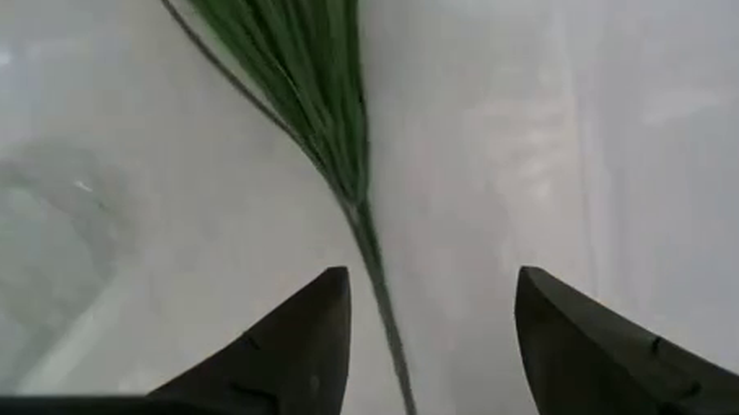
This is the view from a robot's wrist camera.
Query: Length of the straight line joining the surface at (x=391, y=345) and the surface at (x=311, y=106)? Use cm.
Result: about 11.2 centimeters
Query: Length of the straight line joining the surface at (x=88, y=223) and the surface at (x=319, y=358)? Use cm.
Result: about 16.8 centimeters
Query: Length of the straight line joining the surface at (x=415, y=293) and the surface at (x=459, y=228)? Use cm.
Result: about 3.5 centimeters
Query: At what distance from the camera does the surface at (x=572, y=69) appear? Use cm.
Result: about 18.3 centimeters
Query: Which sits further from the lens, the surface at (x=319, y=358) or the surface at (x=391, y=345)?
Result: the surface at (x=391, y=345)
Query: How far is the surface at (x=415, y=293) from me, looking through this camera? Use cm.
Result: about 22.2 centimeters
